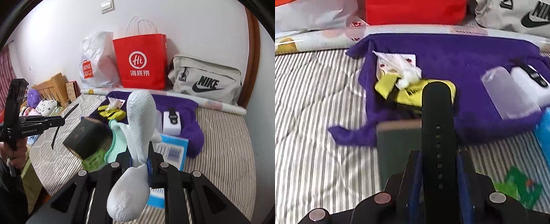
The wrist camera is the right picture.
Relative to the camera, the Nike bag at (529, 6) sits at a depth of 0.404 metres.
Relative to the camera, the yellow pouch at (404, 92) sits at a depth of 0.286 metres.
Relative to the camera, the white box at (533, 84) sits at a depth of 0.317 metres.
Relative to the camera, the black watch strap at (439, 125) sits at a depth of 0.135 metres.
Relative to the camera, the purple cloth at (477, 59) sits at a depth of 0.395 metres.
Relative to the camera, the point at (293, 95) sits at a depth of 0.313 metres.
